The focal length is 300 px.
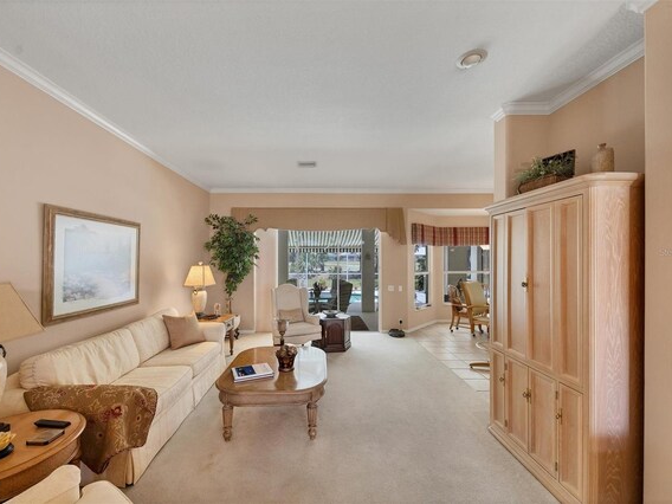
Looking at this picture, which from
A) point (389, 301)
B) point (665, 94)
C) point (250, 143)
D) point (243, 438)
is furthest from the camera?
point (389, 301)

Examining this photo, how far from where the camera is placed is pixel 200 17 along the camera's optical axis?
5.31 ft

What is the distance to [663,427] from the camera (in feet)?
5.24

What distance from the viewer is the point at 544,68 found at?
2166mm

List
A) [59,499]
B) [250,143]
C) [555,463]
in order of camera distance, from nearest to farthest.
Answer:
[59,499] → [555,463] → [250,143]

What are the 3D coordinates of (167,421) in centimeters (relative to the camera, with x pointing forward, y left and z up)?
(245, 140, -140)

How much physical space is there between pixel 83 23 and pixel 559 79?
313 centimetres

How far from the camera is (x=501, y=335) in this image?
2575 millimetres

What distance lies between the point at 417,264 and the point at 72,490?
6.61 meters

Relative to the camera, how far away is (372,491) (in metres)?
2.01

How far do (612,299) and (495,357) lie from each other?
109 cm

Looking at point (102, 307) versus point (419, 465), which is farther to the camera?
point (102, 307)

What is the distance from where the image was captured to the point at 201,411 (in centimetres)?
297

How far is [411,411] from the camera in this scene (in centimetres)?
307

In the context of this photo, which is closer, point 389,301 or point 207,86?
point 207,86

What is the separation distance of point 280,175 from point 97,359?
11.0 ft

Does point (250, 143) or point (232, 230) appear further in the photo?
point (232, 230)

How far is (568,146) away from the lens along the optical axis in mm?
2549

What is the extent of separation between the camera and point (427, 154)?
394cm

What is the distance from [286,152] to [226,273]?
8.38 feet

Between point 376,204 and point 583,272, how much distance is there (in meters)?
4.19

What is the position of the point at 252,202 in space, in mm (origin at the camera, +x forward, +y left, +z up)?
(5645, 1577, 923)

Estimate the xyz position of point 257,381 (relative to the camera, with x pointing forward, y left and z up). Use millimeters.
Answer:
(2622, 690, -1127)
